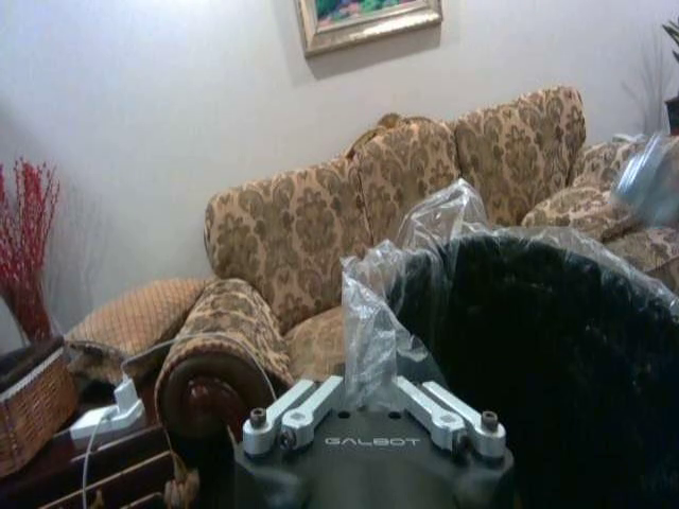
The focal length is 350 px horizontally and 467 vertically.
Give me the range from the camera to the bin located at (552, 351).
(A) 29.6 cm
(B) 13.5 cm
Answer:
A
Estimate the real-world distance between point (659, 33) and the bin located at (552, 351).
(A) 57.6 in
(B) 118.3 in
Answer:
B
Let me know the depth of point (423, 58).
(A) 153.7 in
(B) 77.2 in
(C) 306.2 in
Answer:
B
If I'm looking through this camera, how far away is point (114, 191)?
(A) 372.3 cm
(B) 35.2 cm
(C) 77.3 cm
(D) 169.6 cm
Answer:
D
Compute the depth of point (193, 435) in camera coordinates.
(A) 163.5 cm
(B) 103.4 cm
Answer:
B
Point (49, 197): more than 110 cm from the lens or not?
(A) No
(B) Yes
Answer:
B
